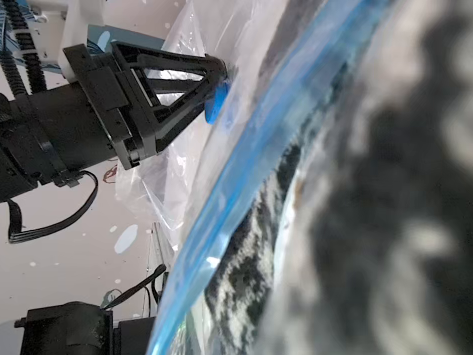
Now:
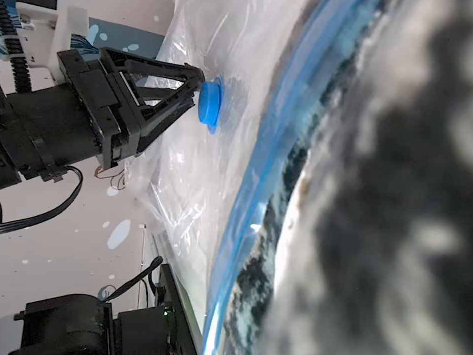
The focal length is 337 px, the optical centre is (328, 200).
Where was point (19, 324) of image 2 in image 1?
[20, 331]
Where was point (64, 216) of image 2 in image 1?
[79, 222]
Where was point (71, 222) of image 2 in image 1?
[82, 227]
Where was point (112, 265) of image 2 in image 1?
[119, 269]
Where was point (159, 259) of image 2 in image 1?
[163, 267]
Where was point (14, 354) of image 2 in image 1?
out of view
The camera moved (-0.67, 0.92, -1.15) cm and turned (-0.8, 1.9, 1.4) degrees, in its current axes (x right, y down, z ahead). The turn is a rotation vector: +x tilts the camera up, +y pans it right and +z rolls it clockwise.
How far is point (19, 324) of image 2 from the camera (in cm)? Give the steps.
Same point in image 1: (20, 331)
Lens distortion: small, but non-square pixels can throw off triangulation
Depth by eye ≈ 33.9 cm
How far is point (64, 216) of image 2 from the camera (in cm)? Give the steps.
Same point in image 1: (79, 222)
Lens distortion: small
Without the rotation = (79, 222) rotated by (0.8, -1.9, -1.4) degrees = (62, 224)
Shift in y = 224 − 216 = 8 px, too small to triangulate
Depth by eye ≈ 59.2 cm
